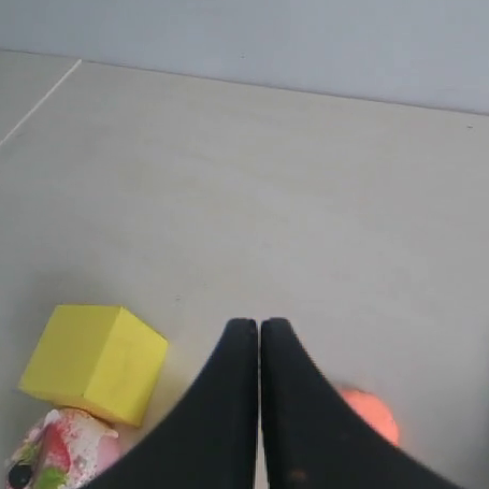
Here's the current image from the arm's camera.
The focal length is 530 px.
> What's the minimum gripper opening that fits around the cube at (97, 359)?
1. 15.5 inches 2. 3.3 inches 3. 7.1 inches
2
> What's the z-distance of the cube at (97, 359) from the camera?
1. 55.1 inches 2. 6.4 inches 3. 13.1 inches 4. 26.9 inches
3
